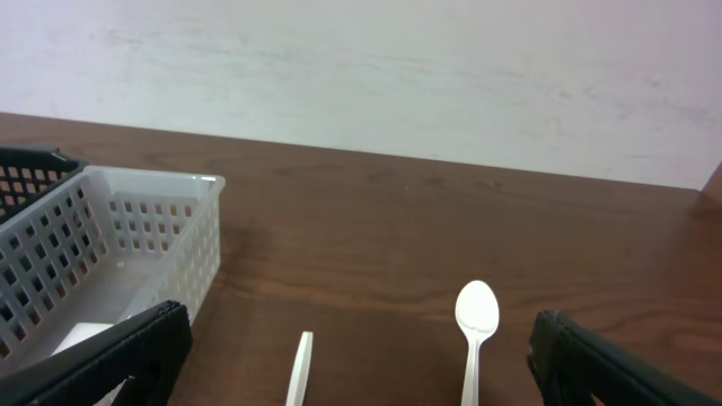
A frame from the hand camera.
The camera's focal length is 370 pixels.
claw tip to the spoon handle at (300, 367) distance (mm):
204
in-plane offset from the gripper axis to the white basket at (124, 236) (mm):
222 left, 101 down
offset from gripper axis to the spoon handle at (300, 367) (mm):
43 left, 155 down
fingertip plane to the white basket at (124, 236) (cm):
22.5
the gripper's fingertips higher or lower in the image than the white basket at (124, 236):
lower
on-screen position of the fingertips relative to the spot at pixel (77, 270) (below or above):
below
